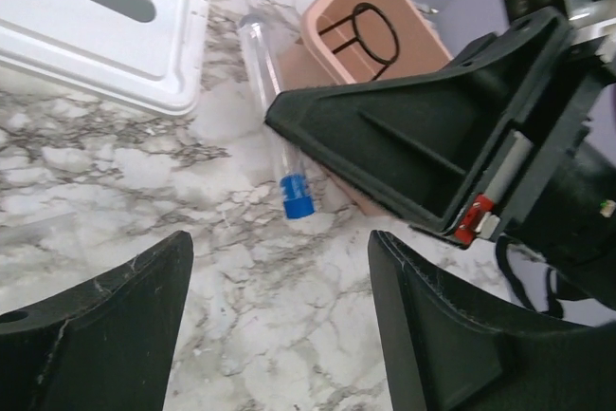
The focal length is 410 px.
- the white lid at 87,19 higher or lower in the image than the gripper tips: Higher
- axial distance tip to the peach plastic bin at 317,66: 0.276 meters
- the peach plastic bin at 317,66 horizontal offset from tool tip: Right by 0.024 meters
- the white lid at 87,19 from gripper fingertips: 0.365 meters
